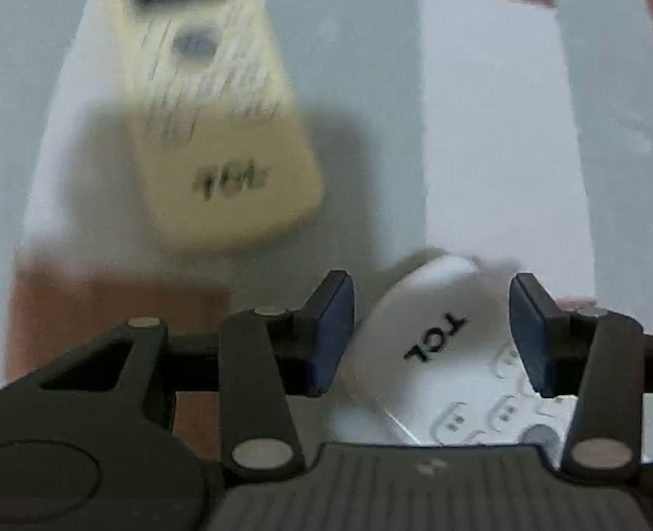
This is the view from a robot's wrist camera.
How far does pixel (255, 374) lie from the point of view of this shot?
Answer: From where the picture was taken, pixel (255, 374) is about 0.086 m away.
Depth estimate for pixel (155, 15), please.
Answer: By my estimate, pixel (155, 15) is 0.177 m from the camera.
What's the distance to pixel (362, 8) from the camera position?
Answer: Relative to the camera, pixel (362, 8) sits at a depth of 0.212 m.
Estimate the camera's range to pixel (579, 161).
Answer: Pixel (579, 161) lies at roughly 0.215 m from the camera.
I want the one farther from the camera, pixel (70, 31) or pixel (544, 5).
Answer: Of pixel (70, 31) and pixel (544, 5), the one sitting further away is pixel (544, 5).
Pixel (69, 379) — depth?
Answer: The distance between the lens and pixel (69, 379) is 0.086 m.
